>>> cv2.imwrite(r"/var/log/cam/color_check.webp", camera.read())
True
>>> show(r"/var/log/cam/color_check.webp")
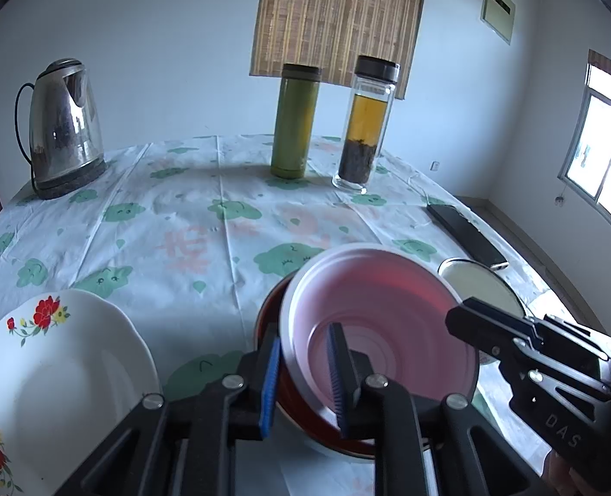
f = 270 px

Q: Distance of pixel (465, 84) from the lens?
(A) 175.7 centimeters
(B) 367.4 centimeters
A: (A)
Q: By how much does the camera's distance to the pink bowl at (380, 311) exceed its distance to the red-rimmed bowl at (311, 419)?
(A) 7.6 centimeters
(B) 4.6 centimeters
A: (A)
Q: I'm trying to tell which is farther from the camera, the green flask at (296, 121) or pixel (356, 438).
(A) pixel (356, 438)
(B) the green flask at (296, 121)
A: (B)
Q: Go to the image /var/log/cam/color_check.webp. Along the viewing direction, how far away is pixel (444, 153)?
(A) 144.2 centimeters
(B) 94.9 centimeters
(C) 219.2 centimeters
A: (C)
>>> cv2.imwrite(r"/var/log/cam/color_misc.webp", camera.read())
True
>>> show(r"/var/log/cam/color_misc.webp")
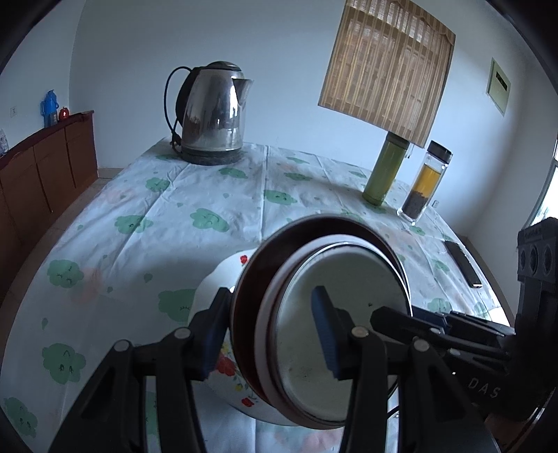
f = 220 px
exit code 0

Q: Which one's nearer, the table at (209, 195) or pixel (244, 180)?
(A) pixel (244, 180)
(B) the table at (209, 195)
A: (B)
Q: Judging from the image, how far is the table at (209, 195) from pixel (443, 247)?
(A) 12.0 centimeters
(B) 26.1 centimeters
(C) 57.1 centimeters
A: (C)
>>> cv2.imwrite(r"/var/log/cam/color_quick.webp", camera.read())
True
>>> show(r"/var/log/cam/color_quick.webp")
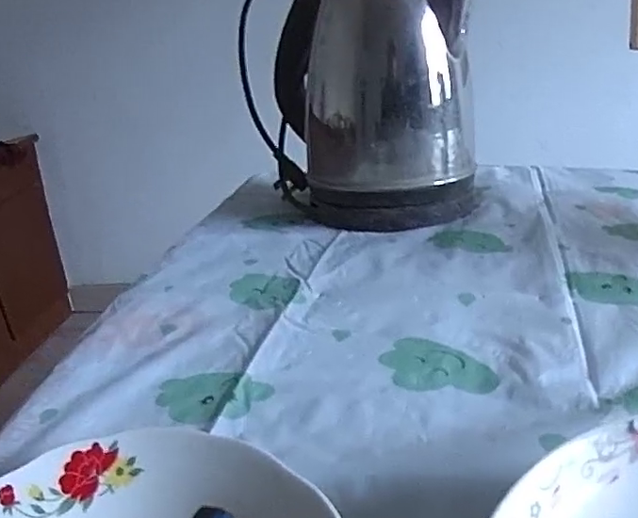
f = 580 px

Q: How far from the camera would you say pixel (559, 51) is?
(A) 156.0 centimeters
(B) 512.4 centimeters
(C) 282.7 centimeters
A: (A)
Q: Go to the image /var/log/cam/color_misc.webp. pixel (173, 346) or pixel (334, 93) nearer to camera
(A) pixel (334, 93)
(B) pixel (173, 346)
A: (B)
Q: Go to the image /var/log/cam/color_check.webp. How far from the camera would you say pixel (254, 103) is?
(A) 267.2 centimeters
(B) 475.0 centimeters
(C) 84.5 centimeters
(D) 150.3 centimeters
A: (D)
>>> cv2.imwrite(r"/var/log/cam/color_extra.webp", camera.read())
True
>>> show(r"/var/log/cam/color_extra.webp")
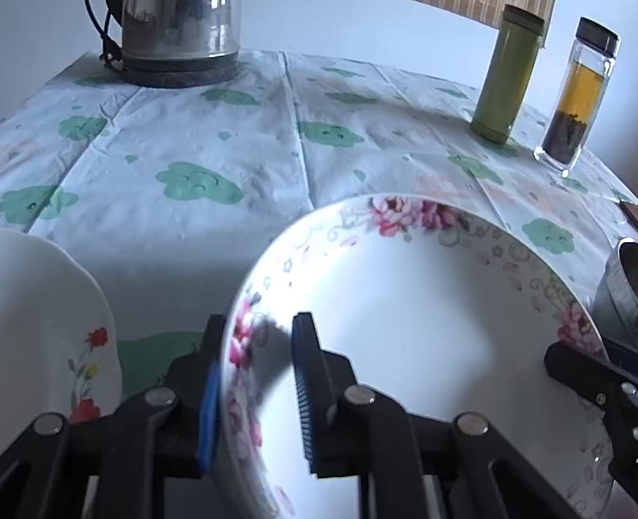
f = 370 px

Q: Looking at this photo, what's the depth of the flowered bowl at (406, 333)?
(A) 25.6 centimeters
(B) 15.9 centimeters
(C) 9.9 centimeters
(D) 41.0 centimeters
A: (B)
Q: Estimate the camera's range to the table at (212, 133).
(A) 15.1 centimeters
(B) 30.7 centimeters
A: (B)
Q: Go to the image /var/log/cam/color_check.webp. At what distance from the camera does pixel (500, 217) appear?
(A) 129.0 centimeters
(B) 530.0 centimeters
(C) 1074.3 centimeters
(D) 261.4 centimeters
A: (D)
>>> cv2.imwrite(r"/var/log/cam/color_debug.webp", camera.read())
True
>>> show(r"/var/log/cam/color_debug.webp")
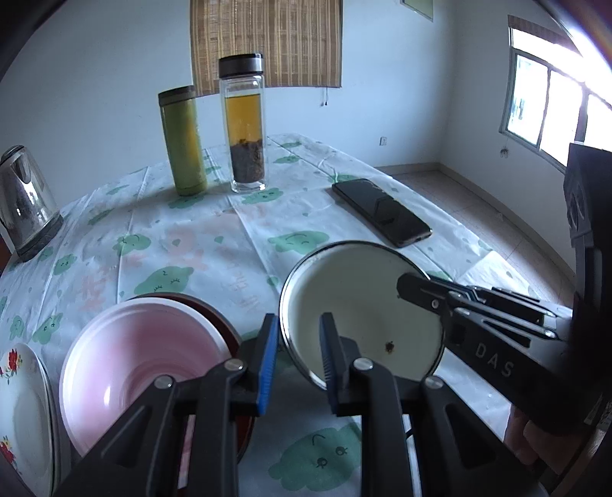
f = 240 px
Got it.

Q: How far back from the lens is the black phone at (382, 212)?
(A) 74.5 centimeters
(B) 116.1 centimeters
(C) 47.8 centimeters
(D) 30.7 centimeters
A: (D)
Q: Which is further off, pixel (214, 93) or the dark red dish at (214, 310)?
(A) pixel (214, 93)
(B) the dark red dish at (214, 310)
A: (A)
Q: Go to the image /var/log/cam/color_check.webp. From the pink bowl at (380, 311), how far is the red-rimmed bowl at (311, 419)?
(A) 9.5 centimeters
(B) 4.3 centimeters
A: (A)
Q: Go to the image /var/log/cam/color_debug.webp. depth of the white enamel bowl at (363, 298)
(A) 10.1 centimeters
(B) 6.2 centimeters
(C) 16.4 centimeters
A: (C)
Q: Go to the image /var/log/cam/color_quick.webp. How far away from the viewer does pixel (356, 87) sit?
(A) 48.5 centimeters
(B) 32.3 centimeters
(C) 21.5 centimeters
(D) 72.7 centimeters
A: (A)
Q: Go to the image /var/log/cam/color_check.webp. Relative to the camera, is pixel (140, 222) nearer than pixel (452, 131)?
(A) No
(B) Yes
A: (B)
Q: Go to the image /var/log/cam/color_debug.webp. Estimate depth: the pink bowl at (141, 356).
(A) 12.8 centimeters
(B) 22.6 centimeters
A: (A)
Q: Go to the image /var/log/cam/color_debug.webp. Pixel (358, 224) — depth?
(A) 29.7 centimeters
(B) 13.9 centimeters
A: (A)
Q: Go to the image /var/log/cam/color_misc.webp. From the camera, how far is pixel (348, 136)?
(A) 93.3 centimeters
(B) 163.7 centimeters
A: (B)
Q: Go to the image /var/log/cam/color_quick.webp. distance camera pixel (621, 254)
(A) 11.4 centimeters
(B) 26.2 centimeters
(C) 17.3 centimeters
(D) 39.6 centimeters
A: (D)
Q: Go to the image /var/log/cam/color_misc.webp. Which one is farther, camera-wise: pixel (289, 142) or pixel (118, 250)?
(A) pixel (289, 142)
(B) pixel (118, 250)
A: (A)
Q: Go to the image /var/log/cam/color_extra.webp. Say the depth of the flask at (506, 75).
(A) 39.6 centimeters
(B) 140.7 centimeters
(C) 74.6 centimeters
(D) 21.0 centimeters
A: (A)
